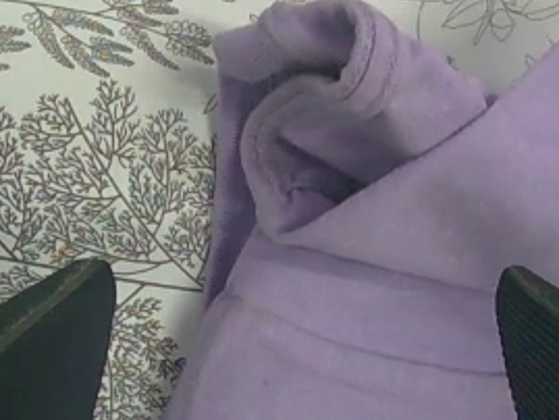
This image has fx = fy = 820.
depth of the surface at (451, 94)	0.210 meters
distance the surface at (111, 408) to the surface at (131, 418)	0.007 meters
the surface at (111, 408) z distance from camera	0.231 meters
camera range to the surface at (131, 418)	0.233 meters
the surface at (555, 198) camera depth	0.226 meters
